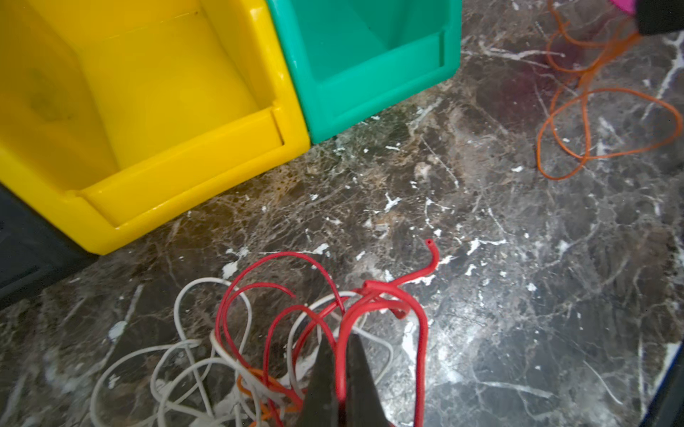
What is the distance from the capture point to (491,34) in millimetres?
230

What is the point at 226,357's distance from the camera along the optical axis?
0.394 feet

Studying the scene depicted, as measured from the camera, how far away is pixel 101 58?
0.18 meters

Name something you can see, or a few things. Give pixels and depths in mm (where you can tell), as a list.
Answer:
- yellow bin [176, 111]: 169 mm
- short orange cable [268, 412]

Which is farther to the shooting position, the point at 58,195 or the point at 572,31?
the point at 572,31

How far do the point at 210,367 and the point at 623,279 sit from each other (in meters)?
0.27

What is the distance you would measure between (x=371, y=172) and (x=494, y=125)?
114 mm

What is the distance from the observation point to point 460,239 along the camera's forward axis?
0.17m

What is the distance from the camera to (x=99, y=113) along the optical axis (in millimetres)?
162

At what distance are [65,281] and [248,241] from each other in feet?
0.33

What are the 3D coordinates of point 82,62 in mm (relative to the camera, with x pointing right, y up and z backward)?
(-190, 104, -173)

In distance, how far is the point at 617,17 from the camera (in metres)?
0.26

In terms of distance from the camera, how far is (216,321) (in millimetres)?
132

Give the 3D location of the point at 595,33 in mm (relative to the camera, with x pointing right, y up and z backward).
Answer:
(256, 171, -245)

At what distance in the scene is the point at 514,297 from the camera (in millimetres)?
158

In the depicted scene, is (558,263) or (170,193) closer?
(170,193)

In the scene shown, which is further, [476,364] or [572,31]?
[572,31]

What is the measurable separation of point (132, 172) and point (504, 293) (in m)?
0.22
